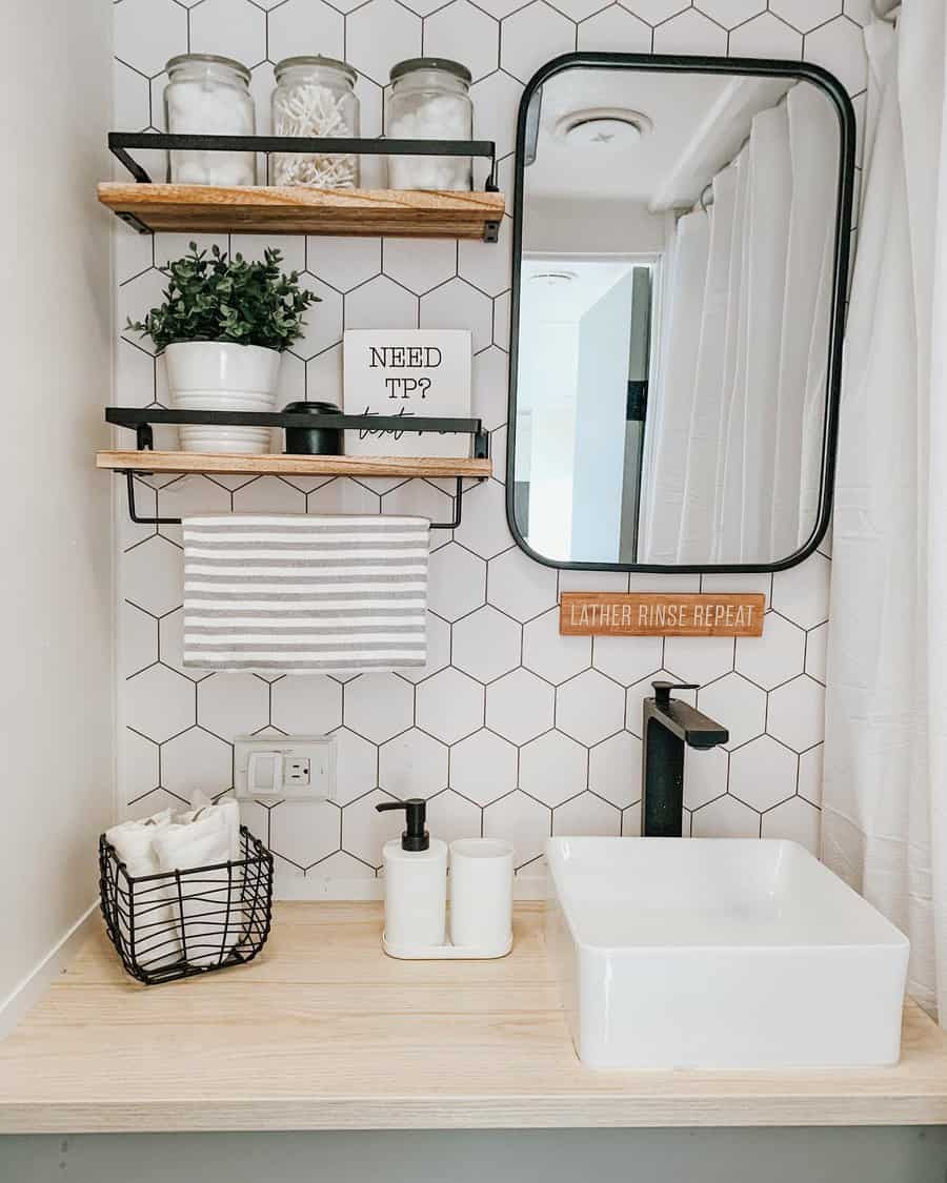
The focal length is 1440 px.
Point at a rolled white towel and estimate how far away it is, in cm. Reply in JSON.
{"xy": [205, 886], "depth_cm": 151.1}
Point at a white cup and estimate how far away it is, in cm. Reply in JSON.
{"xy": [481, 893], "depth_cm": 157.2}
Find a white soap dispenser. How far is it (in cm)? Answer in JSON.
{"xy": [415, 883], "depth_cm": 157.4}
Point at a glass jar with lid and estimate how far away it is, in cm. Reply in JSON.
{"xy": [315, 116], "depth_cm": 153.3}
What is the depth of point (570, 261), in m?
1.656
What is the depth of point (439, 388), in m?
1.646
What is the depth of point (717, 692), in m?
1.727
